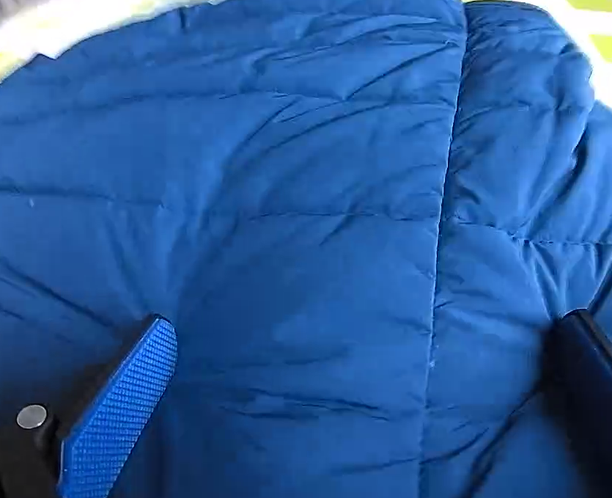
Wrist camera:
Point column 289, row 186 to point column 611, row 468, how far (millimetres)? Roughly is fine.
117

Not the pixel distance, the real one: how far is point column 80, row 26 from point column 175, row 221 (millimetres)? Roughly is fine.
529

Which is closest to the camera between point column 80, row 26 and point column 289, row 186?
point column 289, row 186

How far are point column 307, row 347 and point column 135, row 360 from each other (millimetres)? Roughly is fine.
42

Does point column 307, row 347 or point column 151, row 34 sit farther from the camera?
point column 151, row 34

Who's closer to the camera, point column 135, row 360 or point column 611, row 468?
point column 611, row 468

